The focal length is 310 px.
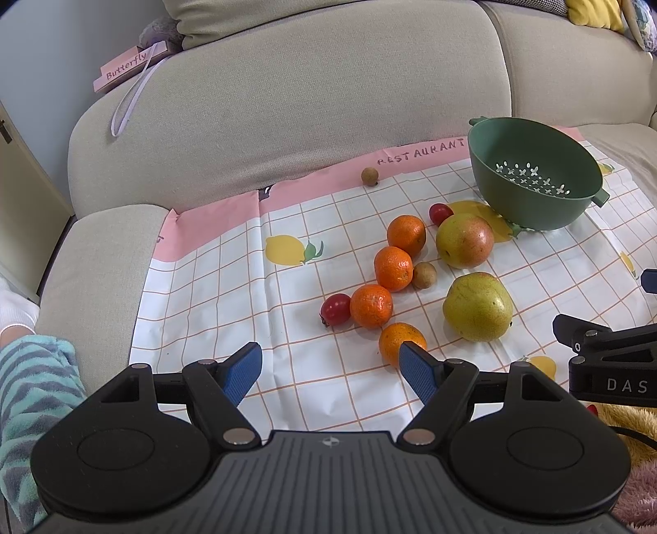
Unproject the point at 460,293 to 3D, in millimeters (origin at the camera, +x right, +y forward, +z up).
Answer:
(116, 257, -17)

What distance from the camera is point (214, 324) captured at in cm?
35.1

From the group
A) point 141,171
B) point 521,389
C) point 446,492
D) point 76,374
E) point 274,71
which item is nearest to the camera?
point 446,492

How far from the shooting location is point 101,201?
49.7 cm

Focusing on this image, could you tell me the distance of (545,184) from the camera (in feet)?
1.23

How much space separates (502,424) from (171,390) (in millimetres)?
98

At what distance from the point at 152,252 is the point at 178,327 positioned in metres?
0.17

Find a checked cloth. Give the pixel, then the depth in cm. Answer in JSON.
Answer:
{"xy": [230, 288], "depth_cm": 38.2}

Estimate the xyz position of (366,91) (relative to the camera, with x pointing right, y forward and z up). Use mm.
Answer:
(62, 465, 318)

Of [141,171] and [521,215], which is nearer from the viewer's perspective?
[521,215]

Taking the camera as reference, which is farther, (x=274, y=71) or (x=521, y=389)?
(x=274, y=71)

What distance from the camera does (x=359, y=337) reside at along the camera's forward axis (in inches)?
12.05

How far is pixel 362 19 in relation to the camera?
0.40 metres

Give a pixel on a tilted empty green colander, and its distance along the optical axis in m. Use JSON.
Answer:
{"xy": [534, 172], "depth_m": 0.389}

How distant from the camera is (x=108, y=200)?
0.50 m

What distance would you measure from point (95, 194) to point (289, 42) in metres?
0.48

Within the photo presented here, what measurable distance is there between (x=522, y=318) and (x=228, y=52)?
23.17 inches

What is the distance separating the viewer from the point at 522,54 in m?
0.43

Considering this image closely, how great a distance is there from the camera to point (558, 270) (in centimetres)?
29.5
